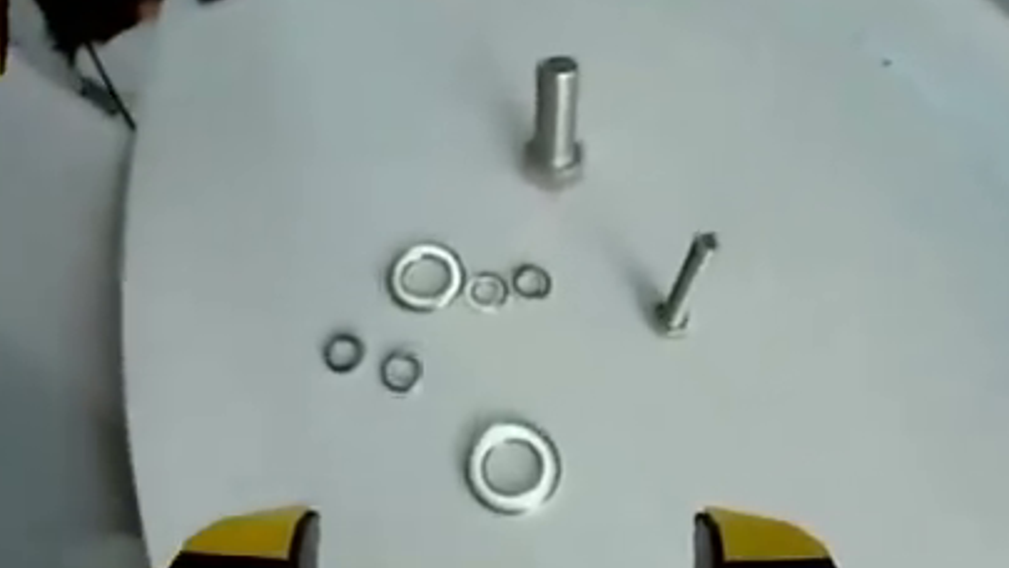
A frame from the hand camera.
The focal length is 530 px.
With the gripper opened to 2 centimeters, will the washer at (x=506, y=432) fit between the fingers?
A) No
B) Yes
A) No
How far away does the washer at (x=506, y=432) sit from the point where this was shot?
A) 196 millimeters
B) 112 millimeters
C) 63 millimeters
A) 196 millimeters
